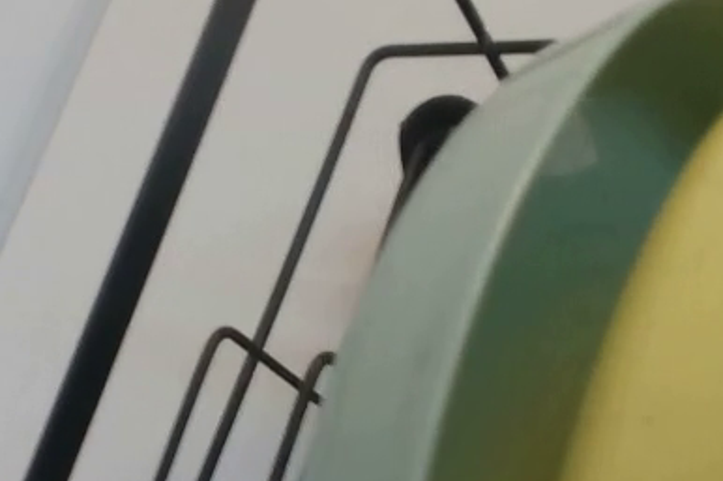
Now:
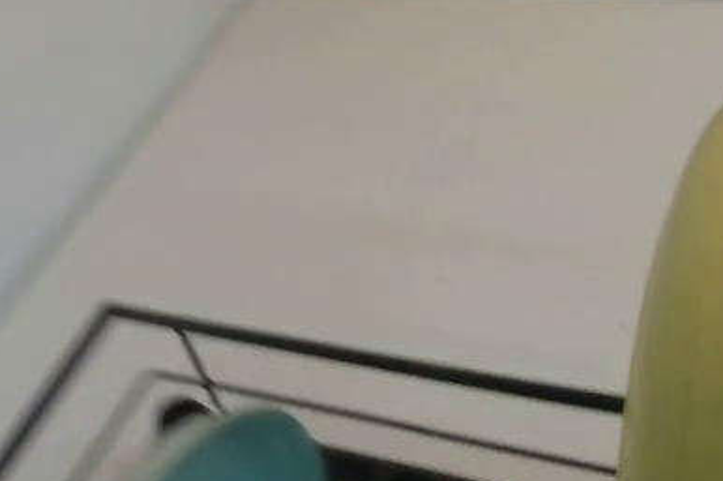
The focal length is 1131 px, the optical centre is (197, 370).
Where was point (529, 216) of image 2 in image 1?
out of view
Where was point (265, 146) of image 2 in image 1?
out of view
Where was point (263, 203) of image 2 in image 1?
out of view
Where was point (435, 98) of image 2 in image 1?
out of view
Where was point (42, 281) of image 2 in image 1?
[101, 17]
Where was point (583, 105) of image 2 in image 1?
out of view
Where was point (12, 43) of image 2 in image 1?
out of view
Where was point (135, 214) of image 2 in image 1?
out of view
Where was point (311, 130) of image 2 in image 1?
out of view
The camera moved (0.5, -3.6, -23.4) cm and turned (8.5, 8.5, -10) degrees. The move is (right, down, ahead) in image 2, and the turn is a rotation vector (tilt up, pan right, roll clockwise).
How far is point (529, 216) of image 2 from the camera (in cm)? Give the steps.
Match in image 1: out of view, so can't triangulate
Depth ≈ 63.7 cm
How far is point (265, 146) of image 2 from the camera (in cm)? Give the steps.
Match in image 1: out of view, so can't triangulate
Depth ≈ 76.0 cm
